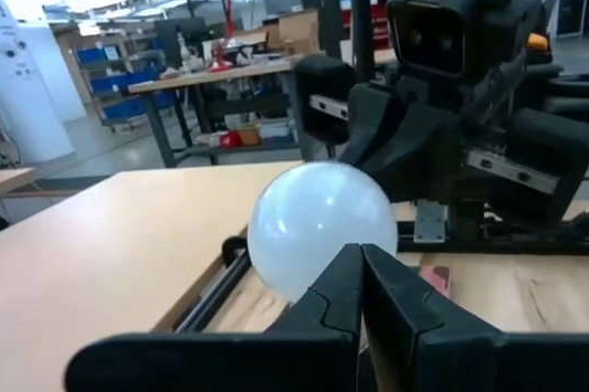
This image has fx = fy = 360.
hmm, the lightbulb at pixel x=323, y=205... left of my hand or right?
left

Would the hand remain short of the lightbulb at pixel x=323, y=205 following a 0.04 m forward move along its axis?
no

